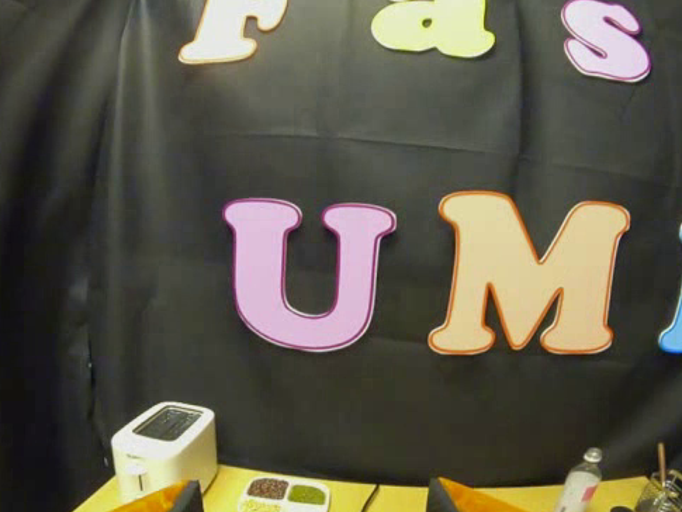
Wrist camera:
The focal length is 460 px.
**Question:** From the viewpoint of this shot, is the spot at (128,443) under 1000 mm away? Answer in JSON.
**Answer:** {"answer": true}

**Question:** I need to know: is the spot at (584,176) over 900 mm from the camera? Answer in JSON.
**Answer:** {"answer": false}

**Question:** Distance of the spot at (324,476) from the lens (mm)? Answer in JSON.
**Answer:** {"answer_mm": 778}

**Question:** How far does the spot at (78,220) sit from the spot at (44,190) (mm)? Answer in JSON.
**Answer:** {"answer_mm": 116}

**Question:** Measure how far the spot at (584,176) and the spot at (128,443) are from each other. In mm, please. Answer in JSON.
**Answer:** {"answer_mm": 905}

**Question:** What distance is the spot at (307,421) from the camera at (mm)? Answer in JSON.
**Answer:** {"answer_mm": 780}

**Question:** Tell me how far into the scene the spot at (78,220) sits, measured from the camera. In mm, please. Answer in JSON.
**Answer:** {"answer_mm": 794}

